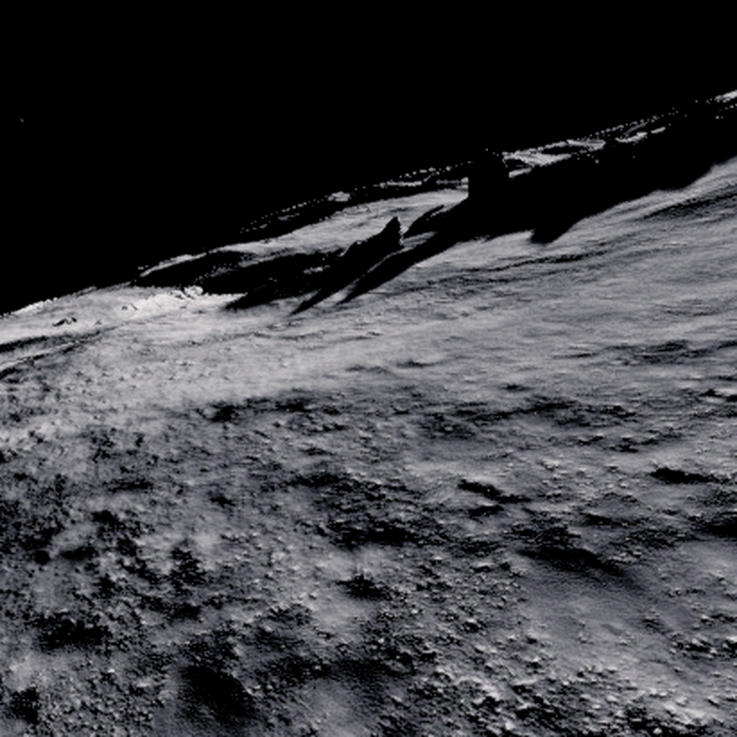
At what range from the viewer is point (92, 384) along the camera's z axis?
809 inches

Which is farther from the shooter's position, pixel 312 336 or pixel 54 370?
pixel 54 370

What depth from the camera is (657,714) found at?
5.04 metres

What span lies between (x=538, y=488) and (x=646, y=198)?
2830cm

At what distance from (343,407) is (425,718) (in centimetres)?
795

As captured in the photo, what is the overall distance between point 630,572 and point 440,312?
14.5 meters

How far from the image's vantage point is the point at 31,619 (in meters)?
7.95

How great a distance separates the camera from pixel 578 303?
16.8 meters

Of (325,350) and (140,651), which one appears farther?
(325,350)

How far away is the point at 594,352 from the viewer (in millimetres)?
12649

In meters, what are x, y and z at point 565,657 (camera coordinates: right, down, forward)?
(1.74, 2.60, 5.72)

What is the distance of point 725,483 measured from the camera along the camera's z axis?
739 cm

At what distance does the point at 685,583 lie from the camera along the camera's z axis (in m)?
6.17

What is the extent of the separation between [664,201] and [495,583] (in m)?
27.2

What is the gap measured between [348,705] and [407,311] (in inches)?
681

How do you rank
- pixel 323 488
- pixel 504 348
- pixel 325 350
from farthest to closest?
pixel 325 350, pixel 504 348, pixel 323 488

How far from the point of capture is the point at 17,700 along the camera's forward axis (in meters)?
6.63

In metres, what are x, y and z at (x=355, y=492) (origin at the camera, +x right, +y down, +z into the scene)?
(-0.26, 1.92, 9.28)

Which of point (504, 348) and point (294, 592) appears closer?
point (294, 592)

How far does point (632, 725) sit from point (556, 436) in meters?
4.88

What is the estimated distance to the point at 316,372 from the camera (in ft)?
53.6

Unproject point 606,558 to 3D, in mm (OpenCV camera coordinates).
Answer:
(2507, 2011, 6724)

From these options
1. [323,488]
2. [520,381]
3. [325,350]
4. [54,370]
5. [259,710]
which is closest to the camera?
[259,710]
